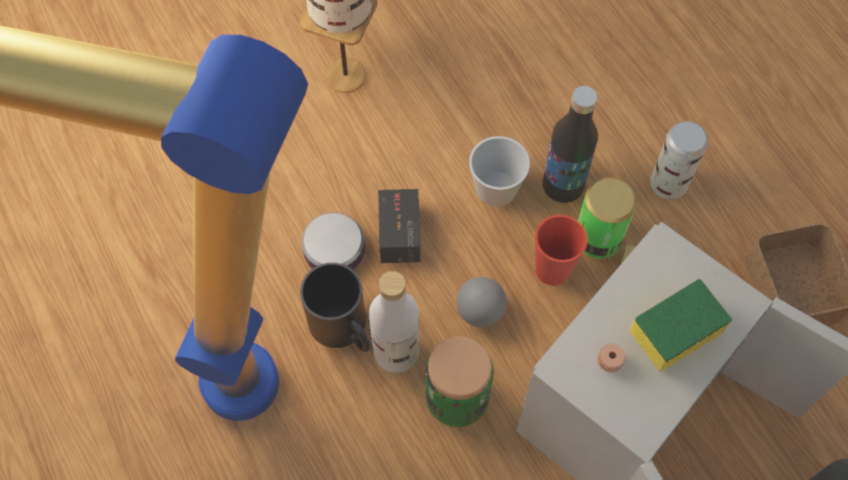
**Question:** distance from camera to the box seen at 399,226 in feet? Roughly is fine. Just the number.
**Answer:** 5

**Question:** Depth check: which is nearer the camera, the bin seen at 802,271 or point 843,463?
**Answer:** point 843,463

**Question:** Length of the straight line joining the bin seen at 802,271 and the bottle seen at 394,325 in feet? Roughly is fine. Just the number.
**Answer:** 2

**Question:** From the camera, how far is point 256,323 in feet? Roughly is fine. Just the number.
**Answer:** 4

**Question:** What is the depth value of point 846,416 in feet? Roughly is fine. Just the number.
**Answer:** 5

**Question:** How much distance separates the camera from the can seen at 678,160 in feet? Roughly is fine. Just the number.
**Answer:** 5

